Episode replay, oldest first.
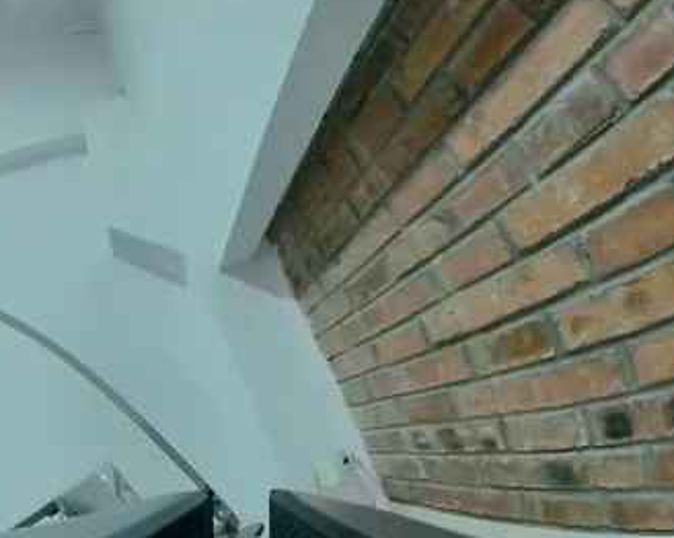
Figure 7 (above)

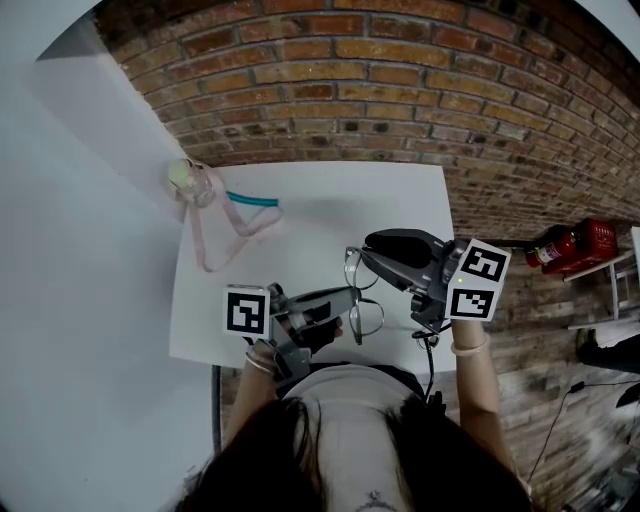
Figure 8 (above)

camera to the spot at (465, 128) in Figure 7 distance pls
0.385 m
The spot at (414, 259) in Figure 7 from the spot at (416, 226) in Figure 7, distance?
0.049 m
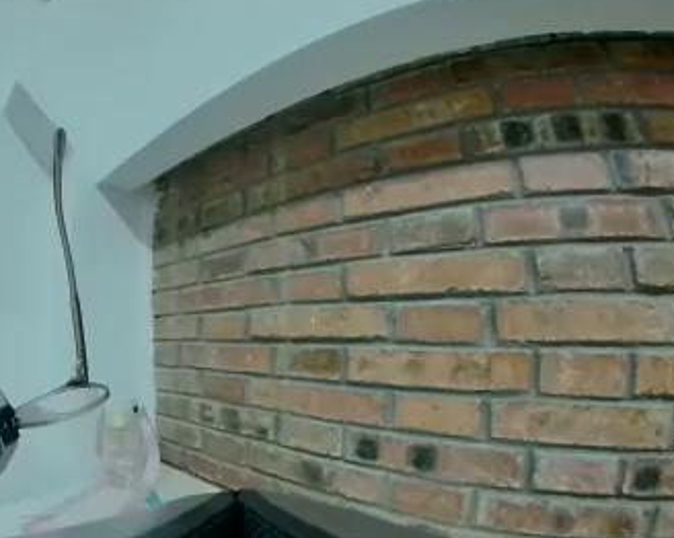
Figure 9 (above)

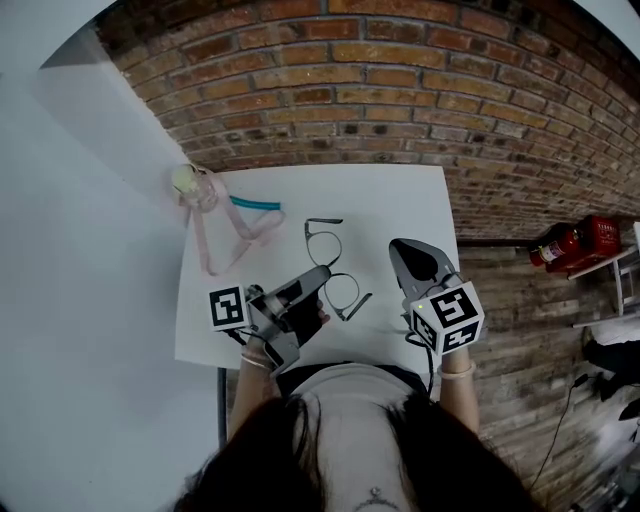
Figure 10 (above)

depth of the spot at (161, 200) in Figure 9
0.704 m
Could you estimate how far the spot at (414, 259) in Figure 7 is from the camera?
0.487 m
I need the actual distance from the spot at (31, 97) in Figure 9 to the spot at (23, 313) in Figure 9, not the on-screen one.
0.498 m
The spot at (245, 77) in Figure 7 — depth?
0.423 m
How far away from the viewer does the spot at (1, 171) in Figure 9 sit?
0.439 m
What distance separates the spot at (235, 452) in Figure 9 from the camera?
0.488 m
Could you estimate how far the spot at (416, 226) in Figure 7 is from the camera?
0.474 m
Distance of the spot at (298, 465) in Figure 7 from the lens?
0.605 m
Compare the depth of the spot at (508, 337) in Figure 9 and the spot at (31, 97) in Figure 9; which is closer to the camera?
The spot at (508, 337) in Figure 9
